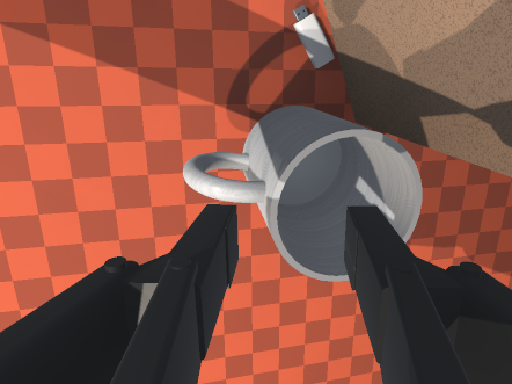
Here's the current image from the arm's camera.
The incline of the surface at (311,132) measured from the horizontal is 90 degrees.
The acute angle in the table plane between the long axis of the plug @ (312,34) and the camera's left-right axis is 59 degrees.
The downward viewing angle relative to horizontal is 69 degrees.
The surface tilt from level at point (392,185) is 90 degrees.
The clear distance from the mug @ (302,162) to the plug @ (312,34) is 25 millimetres.
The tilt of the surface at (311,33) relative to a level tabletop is 1 degree.
